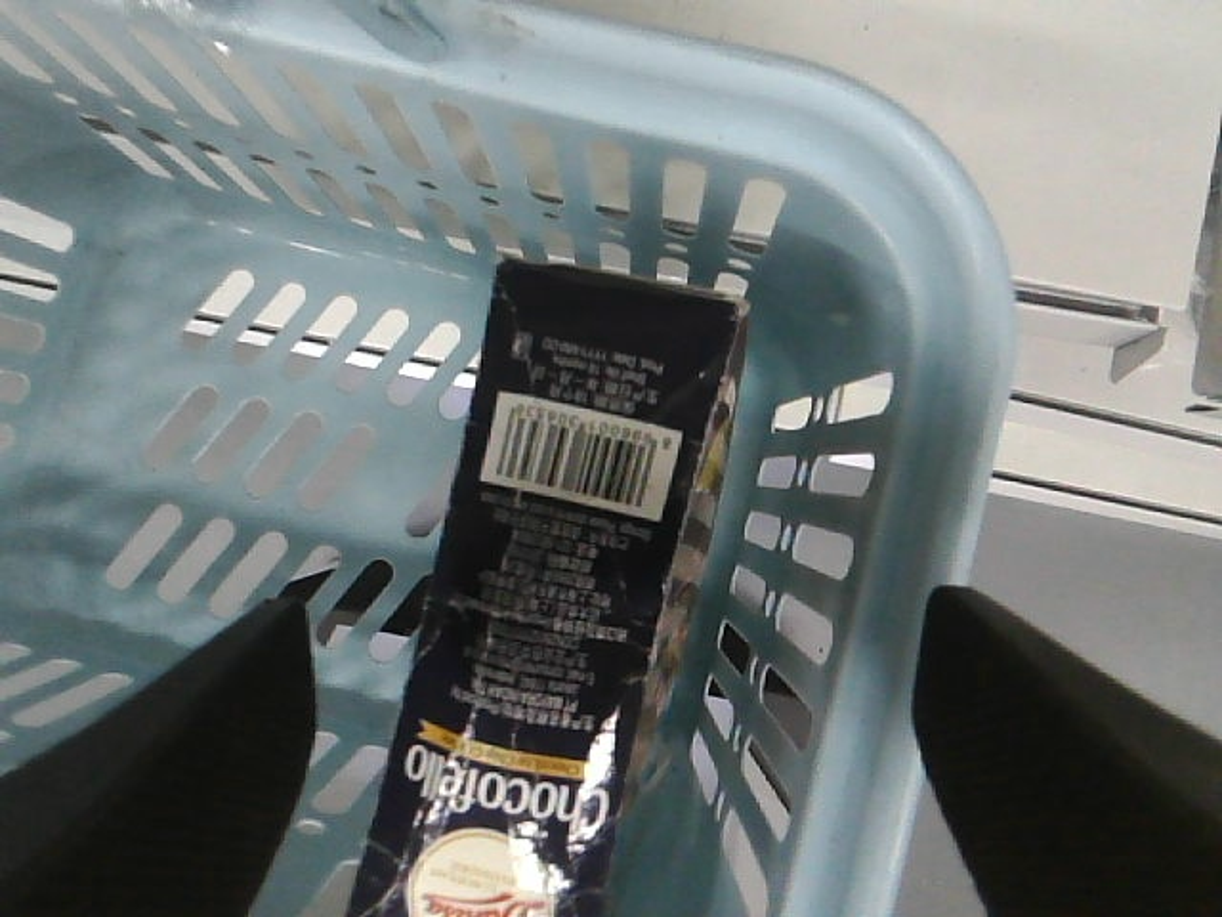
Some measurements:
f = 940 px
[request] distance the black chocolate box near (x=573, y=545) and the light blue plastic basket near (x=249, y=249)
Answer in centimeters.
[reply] 21.9
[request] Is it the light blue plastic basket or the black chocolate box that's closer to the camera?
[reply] black chocolate box
